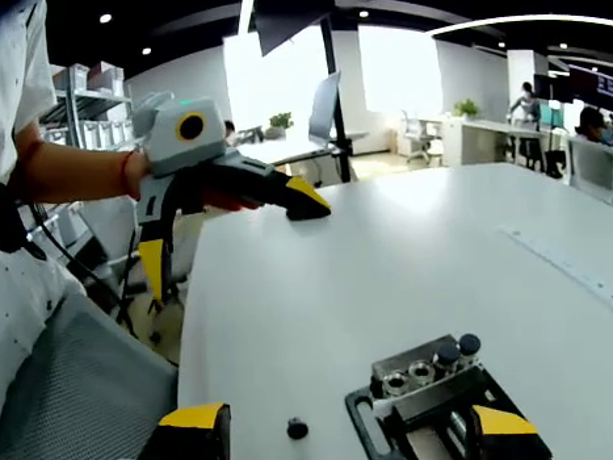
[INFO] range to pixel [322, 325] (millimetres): 316
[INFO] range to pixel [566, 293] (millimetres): 259
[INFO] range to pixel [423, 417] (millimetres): 150
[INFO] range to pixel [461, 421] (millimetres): 141
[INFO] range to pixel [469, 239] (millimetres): 433
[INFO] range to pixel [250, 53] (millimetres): 3579
